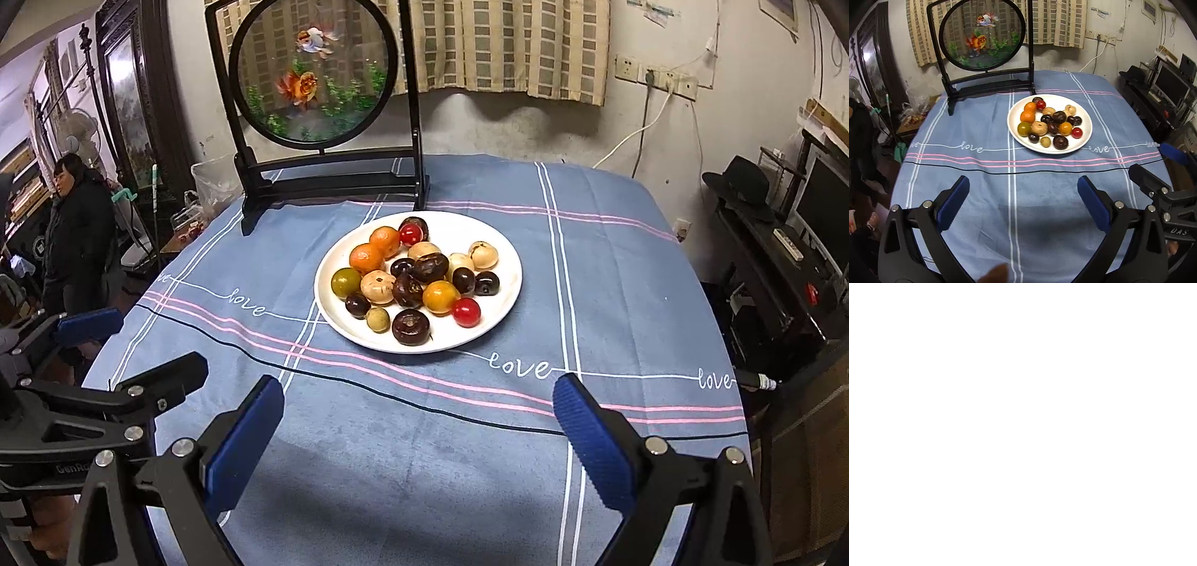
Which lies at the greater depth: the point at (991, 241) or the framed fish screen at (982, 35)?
The framed fish screen at (982, 35) is deeper.

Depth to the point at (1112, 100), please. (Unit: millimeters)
The camera is 472 mm from the point at (1112, 100).

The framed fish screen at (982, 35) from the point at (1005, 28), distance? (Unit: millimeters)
Estimated: 82 mm.

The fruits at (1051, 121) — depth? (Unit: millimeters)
It's about 362 mm away.

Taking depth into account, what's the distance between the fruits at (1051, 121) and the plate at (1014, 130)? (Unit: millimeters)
Best guess: 106 mm.

